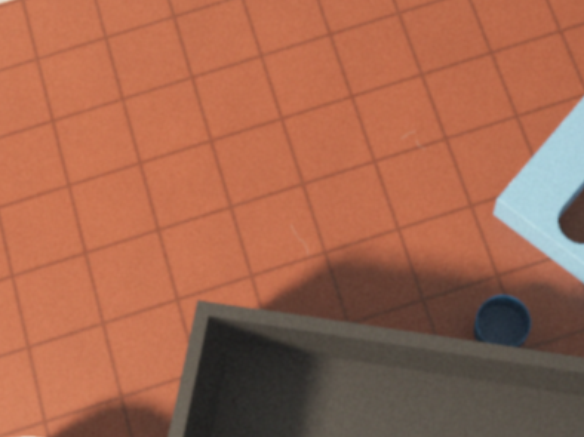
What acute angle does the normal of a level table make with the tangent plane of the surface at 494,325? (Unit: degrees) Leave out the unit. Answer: 90
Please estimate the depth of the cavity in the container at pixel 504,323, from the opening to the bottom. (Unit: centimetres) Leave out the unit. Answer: 2.1
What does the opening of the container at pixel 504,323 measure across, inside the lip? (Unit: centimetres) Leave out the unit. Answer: 3.0
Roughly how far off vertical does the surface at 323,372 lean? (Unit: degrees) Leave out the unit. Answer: 90
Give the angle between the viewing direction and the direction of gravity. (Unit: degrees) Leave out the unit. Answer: 20
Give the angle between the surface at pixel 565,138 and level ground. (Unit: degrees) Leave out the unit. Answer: 0
